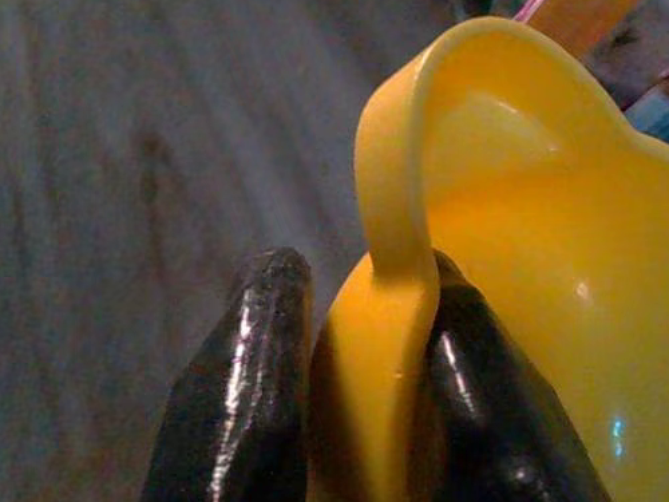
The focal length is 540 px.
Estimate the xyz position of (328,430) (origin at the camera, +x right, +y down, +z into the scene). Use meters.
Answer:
(-0.001, 0.024, 0.072)

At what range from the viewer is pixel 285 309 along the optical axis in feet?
0.232

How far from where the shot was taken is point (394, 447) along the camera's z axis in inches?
2.60

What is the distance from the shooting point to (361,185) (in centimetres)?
7.3

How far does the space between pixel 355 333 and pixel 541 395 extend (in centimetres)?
2.4

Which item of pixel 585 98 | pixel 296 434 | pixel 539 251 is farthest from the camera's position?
pixel 539 251

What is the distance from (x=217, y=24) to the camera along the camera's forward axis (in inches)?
8.65

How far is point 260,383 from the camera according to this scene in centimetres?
6.2

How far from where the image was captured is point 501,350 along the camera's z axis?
0.066 meters

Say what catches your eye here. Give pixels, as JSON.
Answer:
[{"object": "yellow bowl", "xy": [517, 336]}]

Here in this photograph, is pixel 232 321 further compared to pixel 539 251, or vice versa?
pixel 539 251

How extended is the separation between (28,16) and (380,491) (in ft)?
0.577

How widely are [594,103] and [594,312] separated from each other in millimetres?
58

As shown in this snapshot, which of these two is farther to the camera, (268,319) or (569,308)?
(569,308)

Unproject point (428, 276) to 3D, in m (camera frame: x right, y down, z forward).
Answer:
(0.012, 0.003, 0.070)

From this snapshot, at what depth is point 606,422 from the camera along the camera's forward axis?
5.68 inches

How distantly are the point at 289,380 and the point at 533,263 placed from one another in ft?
0.321

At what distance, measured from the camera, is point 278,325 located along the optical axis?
0.068 m
